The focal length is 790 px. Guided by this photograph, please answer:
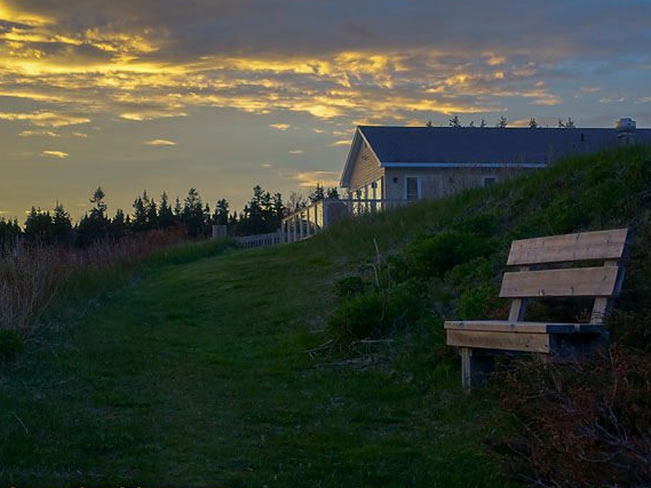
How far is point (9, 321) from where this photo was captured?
830cm

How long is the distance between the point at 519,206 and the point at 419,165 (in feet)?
58.3

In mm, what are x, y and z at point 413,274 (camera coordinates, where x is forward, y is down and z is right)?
(10433, 408, 1164)

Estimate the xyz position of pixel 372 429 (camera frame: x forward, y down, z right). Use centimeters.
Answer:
(602, 141, 36)

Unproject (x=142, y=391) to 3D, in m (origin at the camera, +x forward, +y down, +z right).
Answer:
(7.17, 1.35, -1.68)

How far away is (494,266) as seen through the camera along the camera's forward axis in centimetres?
928

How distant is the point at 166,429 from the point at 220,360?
108 inches

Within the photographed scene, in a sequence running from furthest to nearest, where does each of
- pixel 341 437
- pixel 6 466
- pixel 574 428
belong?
pixel 341 437 > pixel 6 466 > pixel 574 428

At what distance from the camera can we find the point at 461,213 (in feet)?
45.3

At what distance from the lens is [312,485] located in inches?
188

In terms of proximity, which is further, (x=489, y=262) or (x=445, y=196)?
(x=445, y=196)

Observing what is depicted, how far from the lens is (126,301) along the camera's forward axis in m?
13.5

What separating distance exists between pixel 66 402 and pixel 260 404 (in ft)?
5.33

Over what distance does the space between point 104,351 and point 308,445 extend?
4.00m

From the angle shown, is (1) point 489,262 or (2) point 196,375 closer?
(2) point 196,375

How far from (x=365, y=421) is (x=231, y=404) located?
126cm

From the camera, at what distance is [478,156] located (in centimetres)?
3067

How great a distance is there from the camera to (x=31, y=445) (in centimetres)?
527

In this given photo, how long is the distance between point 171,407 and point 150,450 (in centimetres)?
130

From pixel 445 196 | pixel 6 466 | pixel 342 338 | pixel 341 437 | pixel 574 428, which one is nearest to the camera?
pixel 574 428

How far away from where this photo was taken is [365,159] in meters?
32.8

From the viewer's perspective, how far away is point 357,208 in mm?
22302
